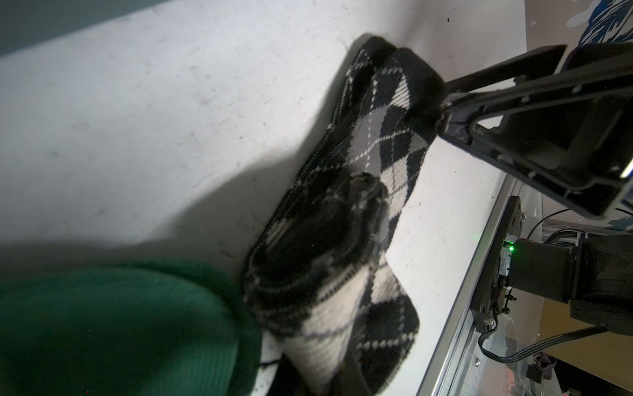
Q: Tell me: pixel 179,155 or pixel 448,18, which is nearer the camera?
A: Pixel 179,155.
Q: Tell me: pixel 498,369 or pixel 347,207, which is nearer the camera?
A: Pixel 347,207.
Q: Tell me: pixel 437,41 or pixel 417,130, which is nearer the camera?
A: Pixel 417,130.
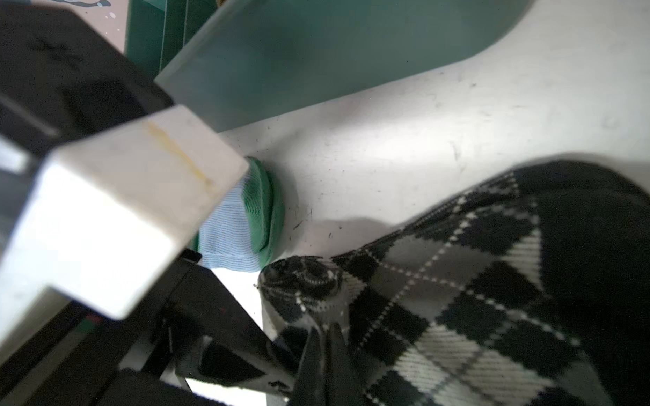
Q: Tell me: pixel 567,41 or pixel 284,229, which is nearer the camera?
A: Pixel 567,41.
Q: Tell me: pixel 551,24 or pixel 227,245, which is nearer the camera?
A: Pixel 551,24.
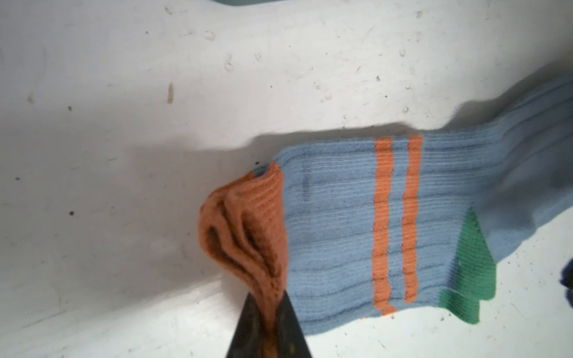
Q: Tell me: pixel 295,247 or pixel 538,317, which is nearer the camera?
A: Pixel 295,247.
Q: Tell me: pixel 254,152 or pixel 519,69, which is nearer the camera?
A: Pixel 254,152.
